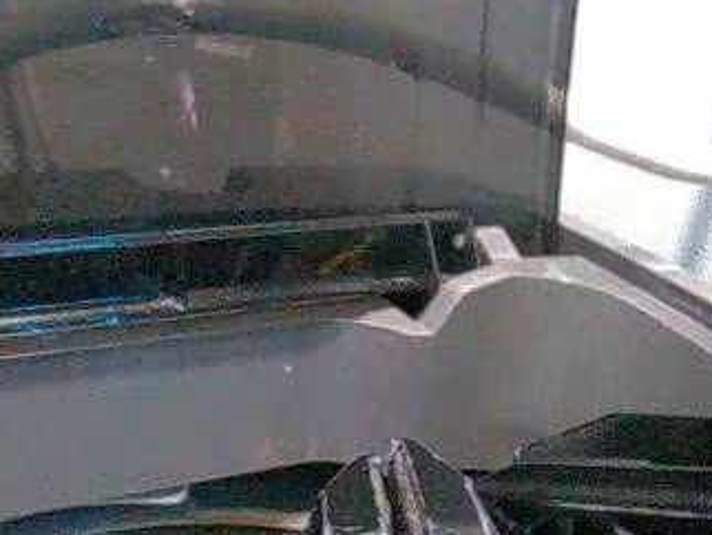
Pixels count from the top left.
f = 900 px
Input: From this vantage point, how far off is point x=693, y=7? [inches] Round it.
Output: It's about 24 inches away.
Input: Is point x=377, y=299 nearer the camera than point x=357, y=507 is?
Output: no
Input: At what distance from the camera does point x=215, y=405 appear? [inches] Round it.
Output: Somewhere near 13 inches.
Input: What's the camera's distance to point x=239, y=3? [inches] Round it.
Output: Point x=239, y=3 sits about 12 inches away.
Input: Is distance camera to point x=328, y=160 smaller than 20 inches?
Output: yes
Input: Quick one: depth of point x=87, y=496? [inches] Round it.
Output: It's 12 inches away.
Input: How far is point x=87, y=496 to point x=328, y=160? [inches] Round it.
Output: Around 6 inches, point to point.
